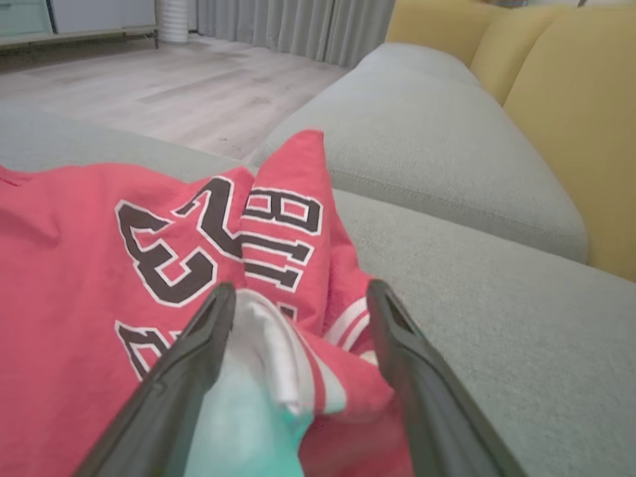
Input: Which one is deeper in the image, the spot at pixel (409, 51) or the spot at pixel (92, 211)?
Output: the spot at pixel (409, 51)
Input: How far from the camera would you say the spot at pixel (57, 435) is? (in centimetres)
Output: ~11.1 cm
Input: Depth reading at the spot at pixel (283, 248)? (in centimetres)
Output: ~16.5 cm
Input: Tell me the distance from the viewpoint to the spot at pixel (472, 188). (in centimetres)
Output: ~50.2 cm
Input: Between the spot at pixel (8, 206) and the spot at pixel (274, 26), which is at greater depth?
Output: the spot at pixel (274, 26)
